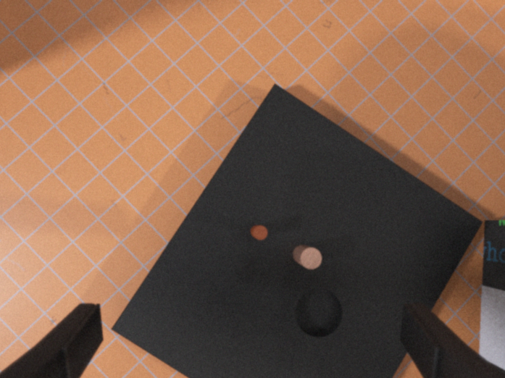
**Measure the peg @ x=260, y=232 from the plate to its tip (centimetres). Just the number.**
1.2

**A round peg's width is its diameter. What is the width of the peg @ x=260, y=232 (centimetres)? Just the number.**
0.4

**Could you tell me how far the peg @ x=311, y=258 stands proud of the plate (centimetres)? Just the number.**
1.4

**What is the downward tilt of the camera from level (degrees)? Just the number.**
84

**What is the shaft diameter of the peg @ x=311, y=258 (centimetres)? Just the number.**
0.6

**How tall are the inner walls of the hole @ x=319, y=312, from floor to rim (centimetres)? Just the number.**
0.5

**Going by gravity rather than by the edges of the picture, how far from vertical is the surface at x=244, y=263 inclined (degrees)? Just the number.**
90

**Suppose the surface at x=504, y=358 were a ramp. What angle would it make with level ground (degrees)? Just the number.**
90

